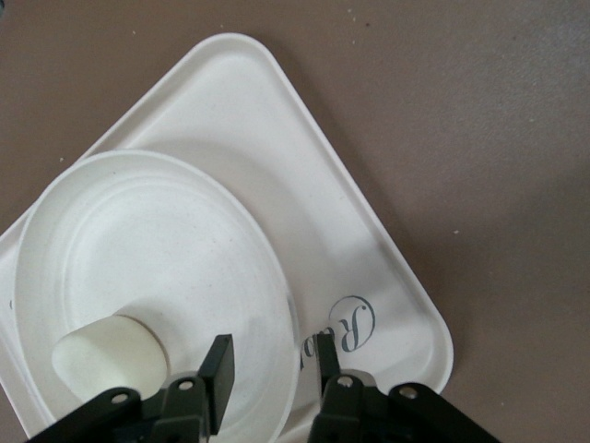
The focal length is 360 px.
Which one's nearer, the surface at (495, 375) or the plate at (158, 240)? surface at (495, 375)
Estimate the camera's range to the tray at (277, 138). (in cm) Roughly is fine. 19
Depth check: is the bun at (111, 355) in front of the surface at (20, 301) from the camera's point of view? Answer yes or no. Yes
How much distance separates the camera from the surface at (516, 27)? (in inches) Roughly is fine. 6
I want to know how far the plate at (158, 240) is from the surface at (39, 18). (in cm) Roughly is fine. 18
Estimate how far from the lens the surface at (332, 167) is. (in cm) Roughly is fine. 19
